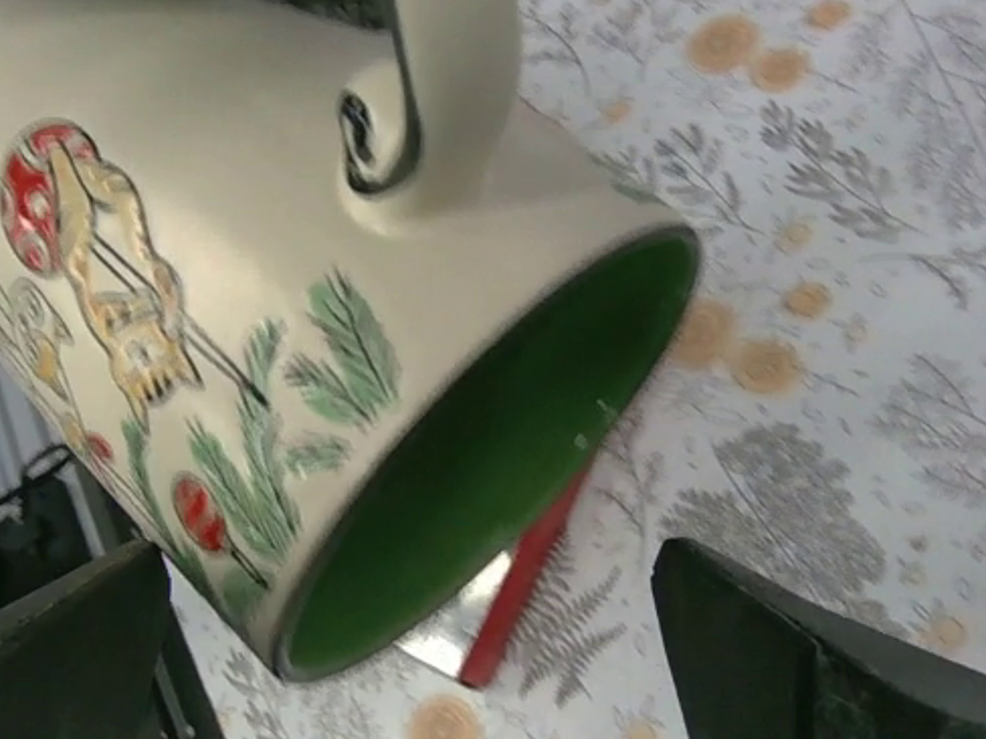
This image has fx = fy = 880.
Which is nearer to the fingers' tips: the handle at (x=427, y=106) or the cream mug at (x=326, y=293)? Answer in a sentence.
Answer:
Between the handle at (x=427, y=106) and the cream mug at (x=326, y=293), the closer to the fingers is the cream mug.
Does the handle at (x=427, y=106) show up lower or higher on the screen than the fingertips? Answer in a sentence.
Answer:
The handle at (x=427, y=106) is higher in the picture.
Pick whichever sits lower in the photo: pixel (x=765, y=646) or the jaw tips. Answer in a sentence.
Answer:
In the photo, pixel (x=765, y=646) appears lower than the jaw tips.
